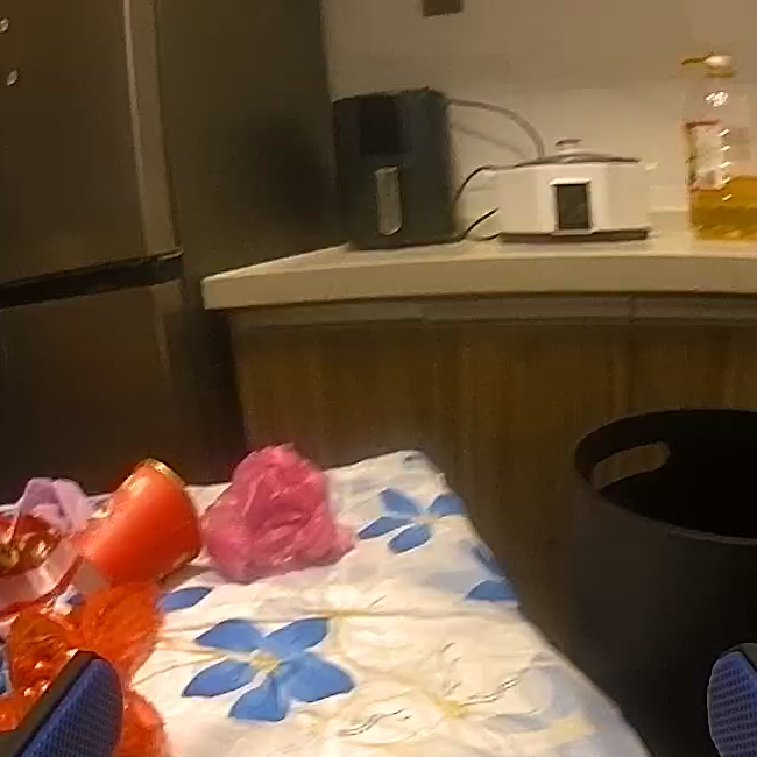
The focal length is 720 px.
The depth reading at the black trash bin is 0.331 m.
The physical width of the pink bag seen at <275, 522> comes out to 0.092 m.
